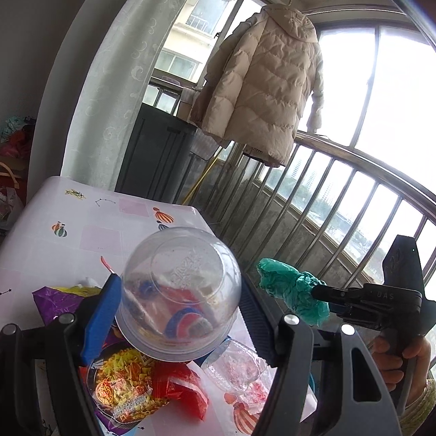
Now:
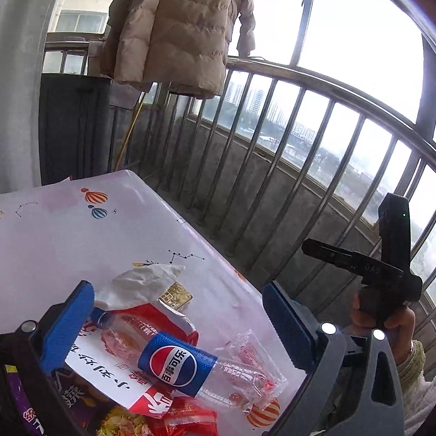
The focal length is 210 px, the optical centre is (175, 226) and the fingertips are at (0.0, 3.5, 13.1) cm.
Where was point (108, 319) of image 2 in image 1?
[152, 292]
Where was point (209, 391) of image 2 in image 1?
[216, 372]
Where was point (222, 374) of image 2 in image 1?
[226, 362]
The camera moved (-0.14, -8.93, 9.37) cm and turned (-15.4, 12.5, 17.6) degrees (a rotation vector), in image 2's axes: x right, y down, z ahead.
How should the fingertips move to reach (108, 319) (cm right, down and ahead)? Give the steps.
Match in image 1: (152, 292)
Lens distortion: too large to triangulate
Depth ≈ 24.3 cm
Right of the camera ≈ -8.7 cm
Down from the camera ≈ 12.0 cm
From the fingertips = (right, down, depth) − fingertips = (-8.7, 12.0, 24.3) − (0.0, 3.5, 13.1) = (-8.7, 8.5, 11.2) cm
Would the fingertips close on that exact spot? no
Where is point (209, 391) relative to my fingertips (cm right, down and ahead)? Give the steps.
Match in image 1: (216, 372)
Lens distortion: too large to triangulate
Depth ≈ 20.3 cm
Right of the camera ≈ 4.3 cm
Down from the camera ≈ 20.8 cm
From the fingertips = (right, down, depth) − fingertips = (4.3, 20.8, 20.3) − (0.0, 3.5, 13.1) = (4.3, 17.3, 7.2) cm
Would the fingertips close on that exact spot? no
